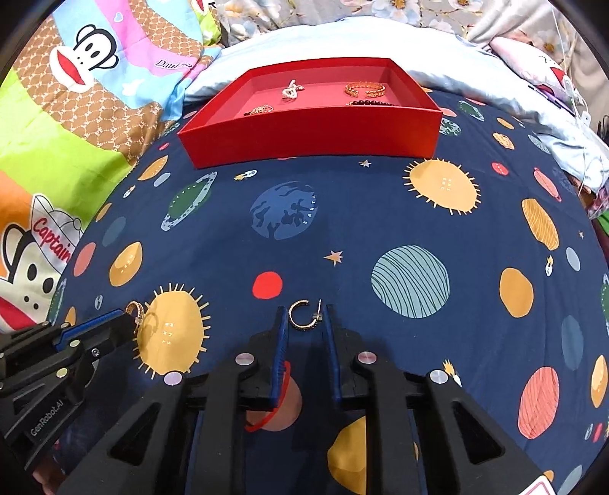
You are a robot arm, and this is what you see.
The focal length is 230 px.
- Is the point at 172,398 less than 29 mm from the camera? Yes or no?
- no
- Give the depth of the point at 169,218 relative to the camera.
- 190 mm
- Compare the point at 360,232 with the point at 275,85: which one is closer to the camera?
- the point at 360,232
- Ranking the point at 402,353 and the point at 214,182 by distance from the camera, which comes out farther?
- the point at 214,182
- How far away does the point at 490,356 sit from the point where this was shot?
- 95 mm
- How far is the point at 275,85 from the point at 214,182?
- 256 mm
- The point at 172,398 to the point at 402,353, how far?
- 107 mm
